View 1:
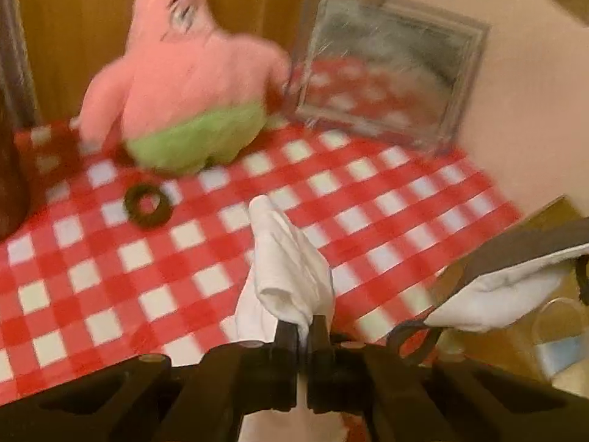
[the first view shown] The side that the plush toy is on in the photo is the left.
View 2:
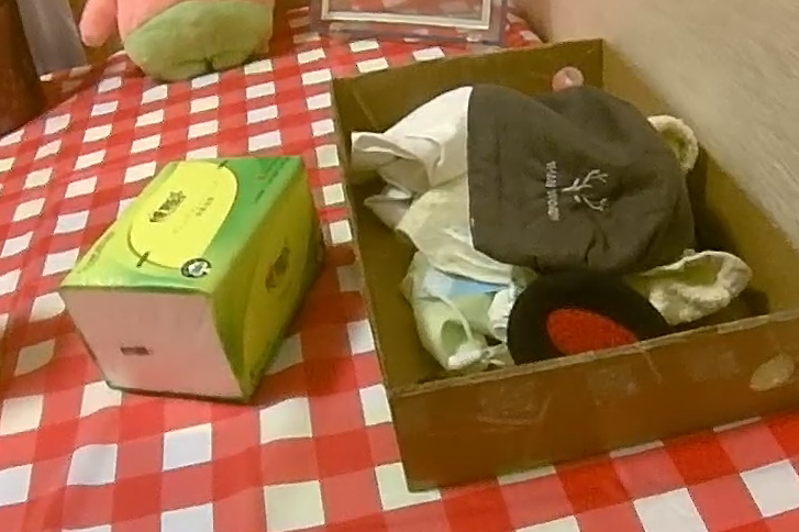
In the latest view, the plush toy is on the left.
